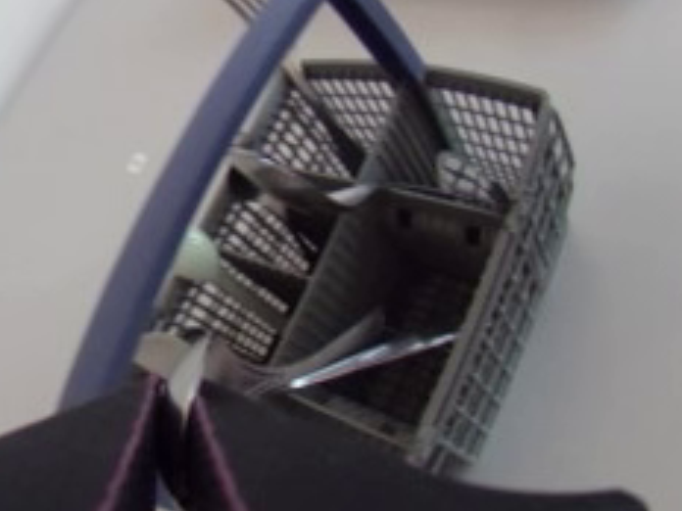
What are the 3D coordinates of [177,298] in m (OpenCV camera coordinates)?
(-0.080, 0.021, 0.321)

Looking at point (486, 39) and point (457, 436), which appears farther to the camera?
point (486, 39)

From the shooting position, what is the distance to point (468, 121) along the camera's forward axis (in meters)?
0.332

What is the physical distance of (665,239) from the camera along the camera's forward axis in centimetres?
34.8

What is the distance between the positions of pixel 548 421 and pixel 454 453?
80 mm

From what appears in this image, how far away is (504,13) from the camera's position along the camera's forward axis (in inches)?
17.88

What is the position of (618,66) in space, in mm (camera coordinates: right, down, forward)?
(188, -117, 400)

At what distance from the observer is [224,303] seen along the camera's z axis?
0.343m

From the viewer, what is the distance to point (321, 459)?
67 millimetres

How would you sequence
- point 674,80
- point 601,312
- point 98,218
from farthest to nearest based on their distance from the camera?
point 98,218 > point 674,80 > point 601,312

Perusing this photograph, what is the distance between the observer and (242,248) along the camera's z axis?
0.347 metres

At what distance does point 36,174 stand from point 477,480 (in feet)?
1.640

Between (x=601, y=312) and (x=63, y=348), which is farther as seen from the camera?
(x=63, y=348)

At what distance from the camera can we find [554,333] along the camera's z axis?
0.355 m

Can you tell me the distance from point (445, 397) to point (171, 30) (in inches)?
19.47

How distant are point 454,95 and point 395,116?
3.3 centimetres

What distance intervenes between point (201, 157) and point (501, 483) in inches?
9.31

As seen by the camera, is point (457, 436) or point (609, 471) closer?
point (457, 436)

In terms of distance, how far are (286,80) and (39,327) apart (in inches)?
12.47

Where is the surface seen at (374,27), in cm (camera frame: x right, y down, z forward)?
(1.7, -9.5, 27.0)

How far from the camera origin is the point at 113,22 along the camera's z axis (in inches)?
26.09

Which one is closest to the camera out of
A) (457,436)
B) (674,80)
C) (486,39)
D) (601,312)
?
(457,436)

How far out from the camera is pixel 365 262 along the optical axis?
326 millimetres
